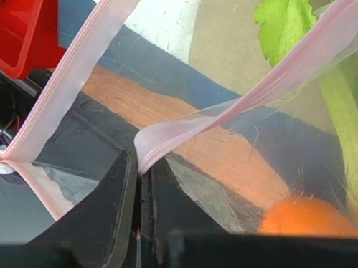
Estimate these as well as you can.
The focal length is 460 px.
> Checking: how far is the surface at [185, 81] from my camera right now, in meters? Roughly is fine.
I'd say 0.35 meters.
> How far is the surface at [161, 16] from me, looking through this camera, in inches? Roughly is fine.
About 13 inches from the camera.
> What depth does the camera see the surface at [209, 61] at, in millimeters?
Maybe 324 millimeters.
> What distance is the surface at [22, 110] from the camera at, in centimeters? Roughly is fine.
Roughly 65 centimeters from the viewpoint.
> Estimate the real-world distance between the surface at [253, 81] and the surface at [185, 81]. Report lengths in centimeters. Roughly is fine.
roughly 6 centimeters
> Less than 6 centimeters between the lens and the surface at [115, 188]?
No
